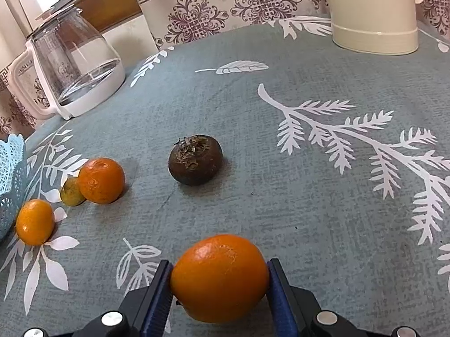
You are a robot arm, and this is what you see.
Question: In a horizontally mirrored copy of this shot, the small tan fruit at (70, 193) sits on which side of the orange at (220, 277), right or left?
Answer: right

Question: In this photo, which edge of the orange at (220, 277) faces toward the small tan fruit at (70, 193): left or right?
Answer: left

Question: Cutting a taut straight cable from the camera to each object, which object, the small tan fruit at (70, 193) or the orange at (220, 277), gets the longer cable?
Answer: the small tan fruit

